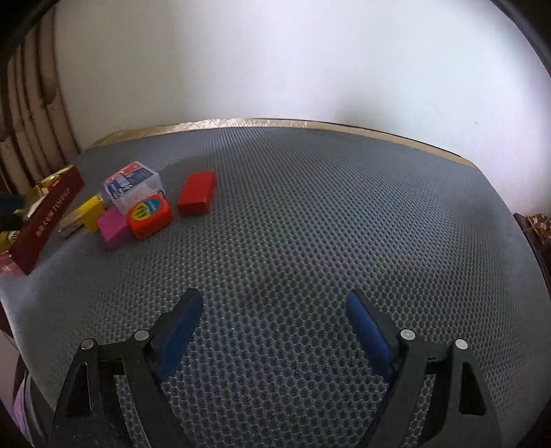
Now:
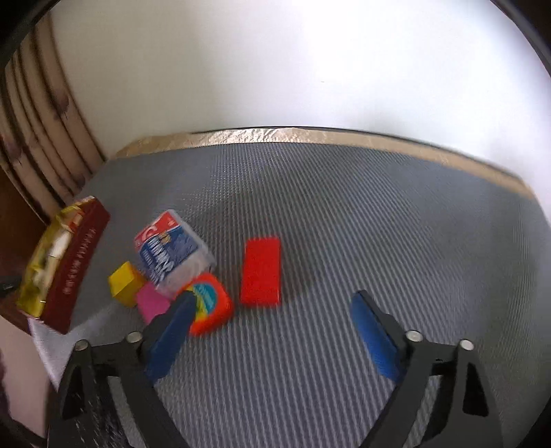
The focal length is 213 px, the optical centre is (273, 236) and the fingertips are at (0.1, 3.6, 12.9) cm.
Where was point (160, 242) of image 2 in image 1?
[124, 177]
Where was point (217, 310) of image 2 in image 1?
[157, 213]
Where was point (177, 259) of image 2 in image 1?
[135, 183]
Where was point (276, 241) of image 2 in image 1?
[211, 172]
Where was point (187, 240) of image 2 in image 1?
[145, 172]
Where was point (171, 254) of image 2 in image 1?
[131, 181]
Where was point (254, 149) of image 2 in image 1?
[209, 132]
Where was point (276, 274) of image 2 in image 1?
[208, 190]
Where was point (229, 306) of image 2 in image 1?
[168, 210]
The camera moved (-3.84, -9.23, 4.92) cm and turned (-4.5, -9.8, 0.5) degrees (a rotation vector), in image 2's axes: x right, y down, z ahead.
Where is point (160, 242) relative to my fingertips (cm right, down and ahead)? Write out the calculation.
Same point in image 1: (124, 177)
Lens distortion: too large to triangulate
Depth ≈ 17.7 cm
Right of the camera ≈ -10.4 cm
Down from the camera ≈ 0.5 cm
Offset = (right, down, depth) − fingertips = (-10.4, 0.5, 17.7) − (0.1, 3.6, 12.9) = (-10.5, -3.1, 4.8) cm
Between the fingers? no
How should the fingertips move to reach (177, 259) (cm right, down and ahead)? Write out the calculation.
Same point in image 1: (135, 183)
Lens distortion: too large to triangulate
Depth ≈ 16.3 cm
Right of the camera ≈ -7.9 cm
Down from the camera ≈ 1.9 cm
Offset = (right, down, depth) − fingertips = (-7.9, 1.9, 16.3) − (0.1, 3.6, 12.9) = (-8.0, -1.7, 3.4) cm
Between the fingers? no
